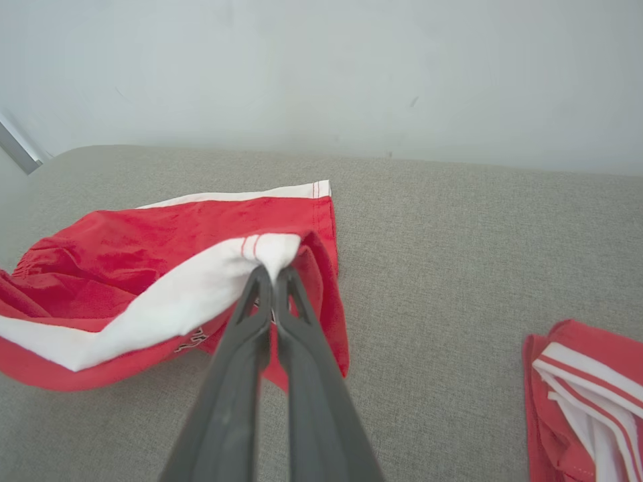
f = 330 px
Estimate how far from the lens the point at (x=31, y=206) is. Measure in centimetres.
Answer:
Roughly 41.5 cm from the viewpoint.
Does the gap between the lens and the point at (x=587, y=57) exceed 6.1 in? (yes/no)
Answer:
Yes
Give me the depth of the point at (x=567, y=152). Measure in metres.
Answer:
I'd say 0.457 m.
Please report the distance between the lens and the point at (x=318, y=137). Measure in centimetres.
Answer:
55.5 cm or so.
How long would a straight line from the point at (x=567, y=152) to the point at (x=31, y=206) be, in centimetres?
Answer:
~74.0 cm
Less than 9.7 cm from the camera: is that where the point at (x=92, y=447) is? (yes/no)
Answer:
No
